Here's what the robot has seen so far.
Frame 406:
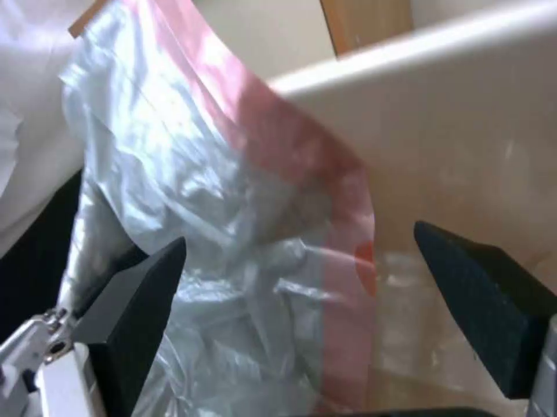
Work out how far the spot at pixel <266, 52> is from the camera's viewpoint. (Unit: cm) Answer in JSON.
{"estimate_cm": 32.1}
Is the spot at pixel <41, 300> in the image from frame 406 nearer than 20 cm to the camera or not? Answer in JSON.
{"estimate": false}
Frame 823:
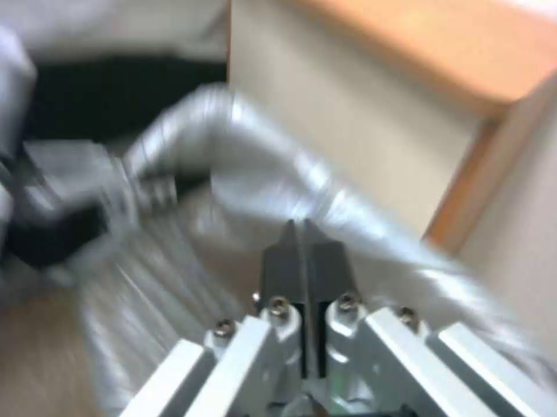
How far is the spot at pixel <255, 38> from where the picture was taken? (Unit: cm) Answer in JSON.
{"estimate_cm": 40.4}
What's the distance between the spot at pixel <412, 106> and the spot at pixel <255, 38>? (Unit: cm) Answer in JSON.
{"estimate_cm": 23.9}
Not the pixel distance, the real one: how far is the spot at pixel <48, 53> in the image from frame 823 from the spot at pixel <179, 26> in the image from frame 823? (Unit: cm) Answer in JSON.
{"estimate_cm": 18.6}
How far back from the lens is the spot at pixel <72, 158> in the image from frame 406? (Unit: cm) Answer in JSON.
{"estimate_cm": 46.6}
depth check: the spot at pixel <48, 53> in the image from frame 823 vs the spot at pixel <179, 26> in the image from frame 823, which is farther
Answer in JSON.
{"estimate": "spot at pixel <179, 26> in the image from frame 823"}
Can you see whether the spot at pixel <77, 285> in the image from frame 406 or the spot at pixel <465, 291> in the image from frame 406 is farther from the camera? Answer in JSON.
{"estimate": "spot at pixel <77, 285> in the image from frame 406"}
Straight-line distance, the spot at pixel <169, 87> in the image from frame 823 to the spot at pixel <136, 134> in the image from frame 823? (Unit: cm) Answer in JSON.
{"estimate_cm": 8.7}
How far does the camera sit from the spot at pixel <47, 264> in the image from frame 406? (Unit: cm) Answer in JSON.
{"estimate_cm": 43.8}
